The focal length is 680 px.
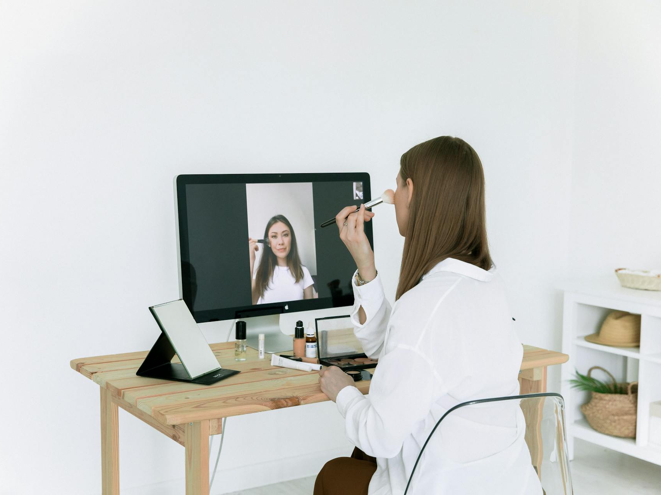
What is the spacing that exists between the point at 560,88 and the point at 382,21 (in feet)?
3.53

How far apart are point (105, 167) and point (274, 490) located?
1.36 m

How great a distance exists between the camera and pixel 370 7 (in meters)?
2.79

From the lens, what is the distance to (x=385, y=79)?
2844mm

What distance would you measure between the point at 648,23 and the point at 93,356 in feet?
8.97

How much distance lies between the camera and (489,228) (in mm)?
3166

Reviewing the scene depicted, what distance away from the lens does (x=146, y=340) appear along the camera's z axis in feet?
7.87

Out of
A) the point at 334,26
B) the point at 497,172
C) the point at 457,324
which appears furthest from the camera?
the point at 497,172

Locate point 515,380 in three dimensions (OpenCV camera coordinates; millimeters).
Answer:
(369, 266, 1372)

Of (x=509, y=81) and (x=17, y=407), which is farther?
(x=509, y=81)

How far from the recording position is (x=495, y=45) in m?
3.14

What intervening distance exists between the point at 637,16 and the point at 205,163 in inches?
83.1

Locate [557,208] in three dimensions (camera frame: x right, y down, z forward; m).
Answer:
(1.13, -0.19, 3.42)

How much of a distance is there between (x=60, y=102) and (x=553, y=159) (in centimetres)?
230

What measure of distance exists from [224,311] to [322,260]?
36 cm

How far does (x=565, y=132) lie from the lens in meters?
3.41

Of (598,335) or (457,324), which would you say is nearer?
(457,324)

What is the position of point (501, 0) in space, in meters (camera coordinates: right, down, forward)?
(0.78, -1.13, 3.13)

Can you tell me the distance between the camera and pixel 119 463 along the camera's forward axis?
2110 mm

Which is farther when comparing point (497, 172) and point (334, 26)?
point (497, 172)

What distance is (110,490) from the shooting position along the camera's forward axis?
1.87 meters

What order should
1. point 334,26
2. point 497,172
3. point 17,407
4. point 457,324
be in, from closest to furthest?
point 457,324 < point 17,407 < point 334,26 < point 497,172

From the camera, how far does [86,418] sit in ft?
7.52
